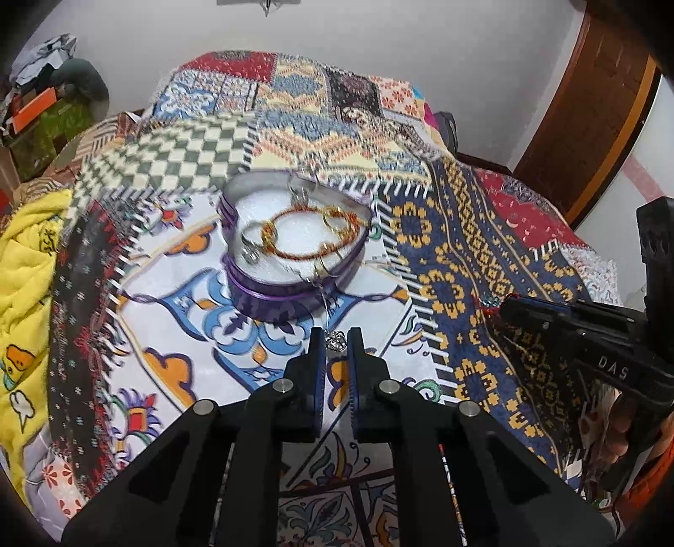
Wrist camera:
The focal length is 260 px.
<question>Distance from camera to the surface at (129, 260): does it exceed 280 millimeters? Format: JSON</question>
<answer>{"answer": false}</answer>
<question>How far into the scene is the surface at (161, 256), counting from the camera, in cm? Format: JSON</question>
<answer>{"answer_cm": 14.0}</answer>
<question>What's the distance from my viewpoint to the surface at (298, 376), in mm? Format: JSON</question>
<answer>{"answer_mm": 86}</answer>
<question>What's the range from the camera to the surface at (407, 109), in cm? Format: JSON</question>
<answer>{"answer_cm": 60.6}</answer>
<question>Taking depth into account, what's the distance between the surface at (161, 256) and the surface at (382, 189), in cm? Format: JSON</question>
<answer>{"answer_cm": 18.0}</answer>
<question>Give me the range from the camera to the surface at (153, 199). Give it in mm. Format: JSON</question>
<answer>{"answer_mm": 169}</answer>
